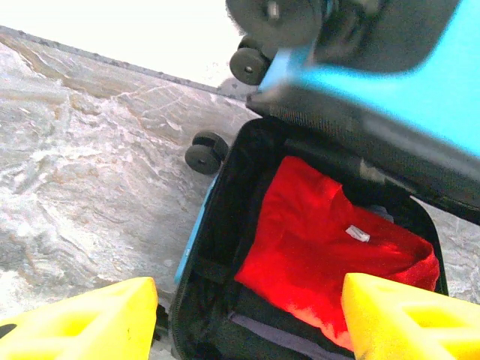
<question>Would turning the camera right swing it toward or away from the luggage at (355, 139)?</question>
<answer>Toward.</answer>
<question>To line the luggage up vertically with the black wheel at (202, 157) in the picture, must the luggage slide to the right?</question>
<answer>No.</answer>
<question>Stretching a string straight from the camera to each, which of the black wheel or the luggage needs less string?</question>
<answer>The luggage.</answer>
<question>If a photographer sorted just the luggage and the black wheel into near and far layers, would the black wheel go in the foreground or the background?</question>
<answer>The background.</answer>
